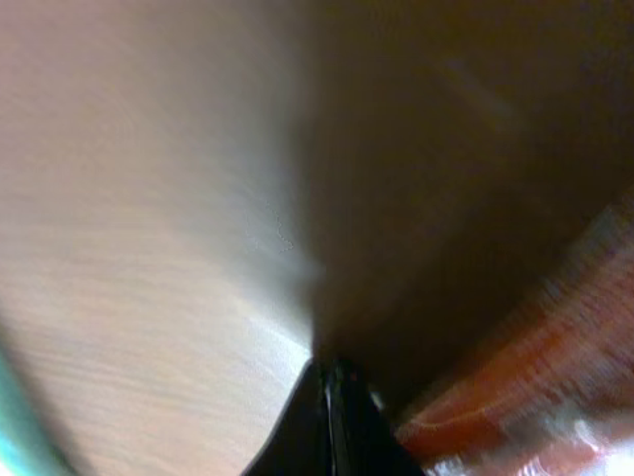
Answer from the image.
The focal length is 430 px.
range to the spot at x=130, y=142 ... 3.0 in
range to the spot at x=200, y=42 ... 2.6 in
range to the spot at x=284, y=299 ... 3.4 in
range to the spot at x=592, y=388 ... 3.0 in
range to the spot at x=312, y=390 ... 3.0 in
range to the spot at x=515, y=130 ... 2.4 in
